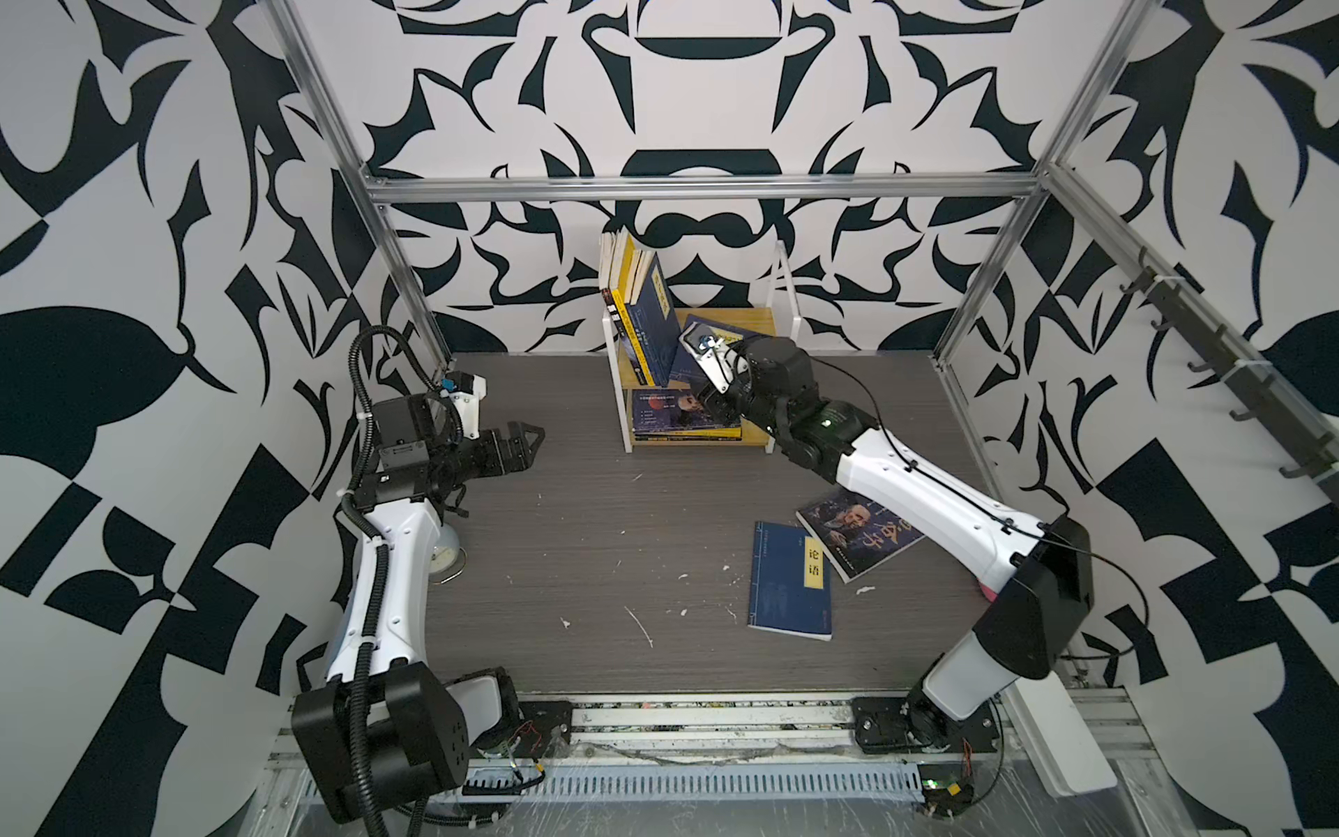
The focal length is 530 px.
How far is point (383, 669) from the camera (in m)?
0.405
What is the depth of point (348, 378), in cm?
58.6
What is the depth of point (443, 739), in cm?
41.7
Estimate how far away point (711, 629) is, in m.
0.847
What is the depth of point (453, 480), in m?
0.670
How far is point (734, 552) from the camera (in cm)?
93.1
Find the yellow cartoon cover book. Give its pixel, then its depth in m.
(629, 321), 0.793 m
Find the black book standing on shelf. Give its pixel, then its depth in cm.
(611, 307), 77.2 cm
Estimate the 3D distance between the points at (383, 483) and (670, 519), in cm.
52.3
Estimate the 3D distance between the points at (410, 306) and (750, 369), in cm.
85.9
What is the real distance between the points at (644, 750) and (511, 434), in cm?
48.2
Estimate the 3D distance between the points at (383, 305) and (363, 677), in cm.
83.8
